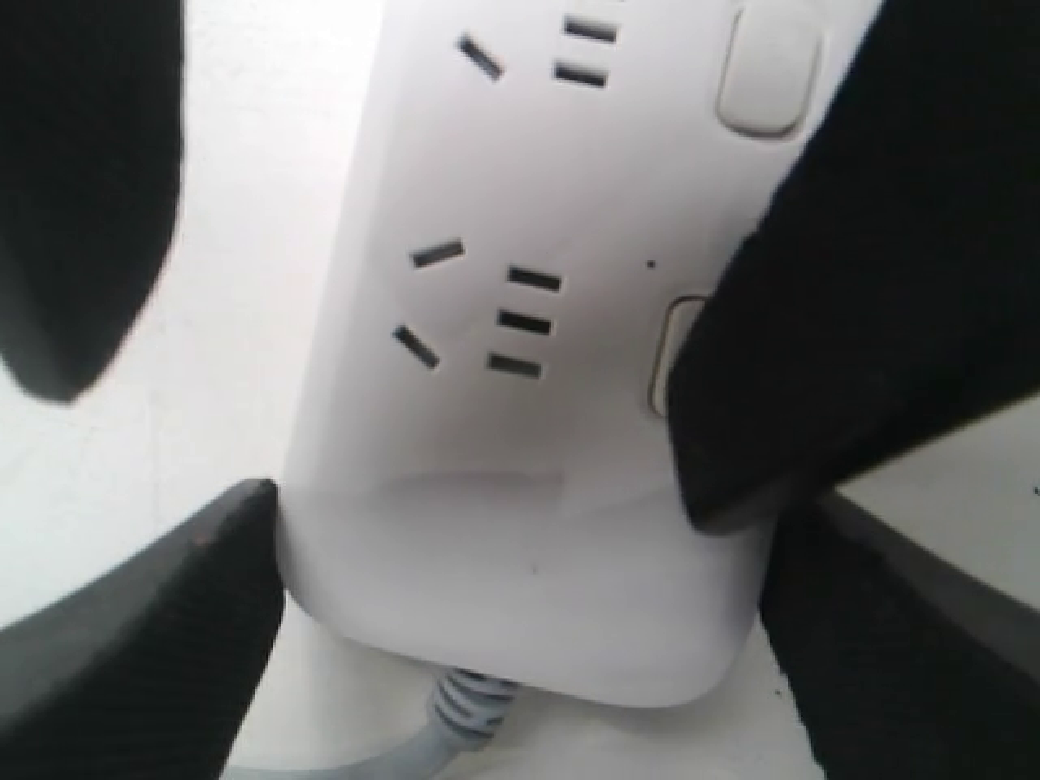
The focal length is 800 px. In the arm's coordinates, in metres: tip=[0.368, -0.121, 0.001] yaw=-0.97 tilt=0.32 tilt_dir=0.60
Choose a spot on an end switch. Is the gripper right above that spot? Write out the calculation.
End switch: pixel (668, 350)
Going straight down, the gripper lands at: (528, 567)
Offset right in the picture ≈ 0.018 m
Offset up in the picture ≈ 0.032 m
Picture right, in the arm's axes = (cos(yaw), sin(yaw)) = (cos(-0.97), sin(-0.97)) = (0.565, -0.825)
Picture up, in the arm's axes = (-sin(yaw), cos(yaw)) = (0.825, 0.565)
Move = offset right * picture right + offset up * picture up = 0.018 * (0.565, -0.825) + 0.032 * (0.825, 0.565) = (0.037, 0.003) m
New position = tip + move = (0.368, -0.121) + (0.037, 0.003) = (0.405, -0.118) m
Length of the move = sqrt(0.037^2 + 0.003^2) = 0.037 m
Lined up (within 0.02 m)? 0.037 >= 0.02, so no
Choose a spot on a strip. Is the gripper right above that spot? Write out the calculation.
Strip: pixel (488, 405)
Going straight down, the gripper lands at: (528, 567)
Offset right in the picture ≈ -0.005 m
Offset up in the picture ≈ 0.026 m
Picture right, in the arm's axes = (cos(yaw), sin(yaw)) = (cos(-0.97), sin(-0.97)) = (0.565, -0.825)
Picture up, in the arm's axes = (-sin(yaw), cos(yaw)) = (0.825, 0.565)
Move = offset right * picture right + offset up * picture up = -0.005 * (0.565, -0.825) + 0.026 * (0.825, 0.565) = (0.019, 0.019) m
New position = tip + move = (0.368, -0.121) + (0.019, 0.019) = (0.387, -0.102) m
Length of the move = sqrt(0.019^2 + 0.019^2) = 0.027 m
Lined up (within 0.02 m)? 0.027 >= 0.02, so no
